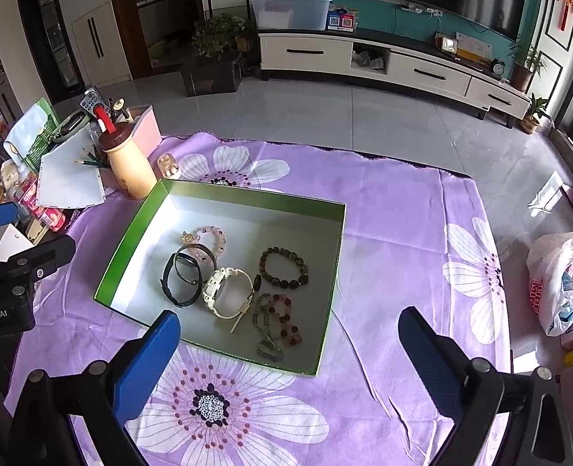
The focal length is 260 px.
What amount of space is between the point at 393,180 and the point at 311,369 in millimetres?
354

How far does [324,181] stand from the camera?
451mm

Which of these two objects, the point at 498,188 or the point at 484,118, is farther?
the point at 484,118

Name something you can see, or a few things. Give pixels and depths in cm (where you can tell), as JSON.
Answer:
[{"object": "red bead strand", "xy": [284, 321]}, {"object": "black band", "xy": [182, 278]}, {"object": "pink bead bracelet", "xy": [210, 236]}, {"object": "cream watch", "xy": [229, 289], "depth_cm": 34.0}, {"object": "white floor", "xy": [352, 116], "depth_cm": 137.2}, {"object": "brown lid", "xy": [116, 137], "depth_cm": 33.9}]

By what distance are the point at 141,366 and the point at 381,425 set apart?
0.951ft

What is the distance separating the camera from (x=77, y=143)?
40.9 cm

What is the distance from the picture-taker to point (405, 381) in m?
0.26

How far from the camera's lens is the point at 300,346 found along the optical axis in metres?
0.29

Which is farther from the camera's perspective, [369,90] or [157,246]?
[369,90]

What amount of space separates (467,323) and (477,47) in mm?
2111

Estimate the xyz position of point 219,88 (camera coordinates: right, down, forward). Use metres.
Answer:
(-0.456, -0.977, 1.547)

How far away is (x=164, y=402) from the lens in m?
0.25

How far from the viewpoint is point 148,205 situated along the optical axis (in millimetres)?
349

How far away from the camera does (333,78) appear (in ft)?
5.17

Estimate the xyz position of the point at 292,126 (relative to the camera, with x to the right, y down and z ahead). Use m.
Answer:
(0.028, -0.566, 1.319)

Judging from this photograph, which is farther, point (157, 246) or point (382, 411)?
point (157, 246)

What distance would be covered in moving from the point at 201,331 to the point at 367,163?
40.8 centimetres

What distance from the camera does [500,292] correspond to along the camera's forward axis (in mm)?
314
